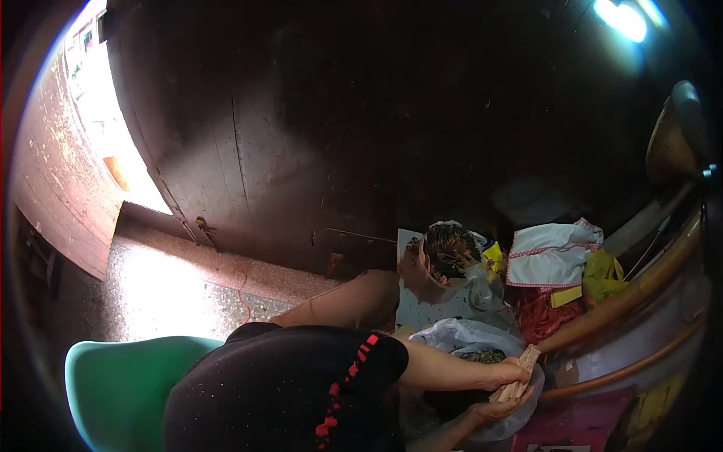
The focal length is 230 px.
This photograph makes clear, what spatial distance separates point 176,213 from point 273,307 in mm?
586

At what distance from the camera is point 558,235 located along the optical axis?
54.1 cm

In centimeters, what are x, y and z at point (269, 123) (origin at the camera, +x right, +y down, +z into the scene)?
(-18.4, -18.8, 37.6)

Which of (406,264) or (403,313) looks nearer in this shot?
(403,313)

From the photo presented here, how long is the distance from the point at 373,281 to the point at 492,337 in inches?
12.43

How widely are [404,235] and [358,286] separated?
0.746ft

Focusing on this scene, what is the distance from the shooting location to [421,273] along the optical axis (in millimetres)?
597

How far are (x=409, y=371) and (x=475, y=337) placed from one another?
21.3 centimetres

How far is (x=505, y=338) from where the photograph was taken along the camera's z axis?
0.440 m

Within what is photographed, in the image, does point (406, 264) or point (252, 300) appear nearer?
point (406, 264)

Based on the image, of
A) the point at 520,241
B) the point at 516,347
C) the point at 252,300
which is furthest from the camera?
the point at 252,300

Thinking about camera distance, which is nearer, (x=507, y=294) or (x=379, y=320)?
(x=379, y=320)

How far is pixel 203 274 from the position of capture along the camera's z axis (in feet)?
2.858

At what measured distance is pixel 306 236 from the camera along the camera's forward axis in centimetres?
79.7

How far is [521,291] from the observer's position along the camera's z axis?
578 millimetres

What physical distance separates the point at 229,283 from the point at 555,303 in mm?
1266

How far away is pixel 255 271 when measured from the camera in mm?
976

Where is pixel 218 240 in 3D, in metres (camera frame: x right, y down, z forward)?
(-0.643, 0.071, 0.841)

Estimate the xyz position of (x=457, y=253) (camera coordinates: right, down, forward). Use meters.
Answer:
(0.212, 0.069, 0.514)

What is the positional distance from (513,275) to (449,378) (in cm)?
41.8

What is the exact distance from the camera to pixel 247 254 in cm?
96.3

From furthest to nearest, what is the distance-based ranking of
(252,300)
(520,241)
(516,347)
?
(252,300)
(520,241)
(516,347)

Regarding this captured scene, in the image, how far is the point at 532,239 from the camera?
0.579 m
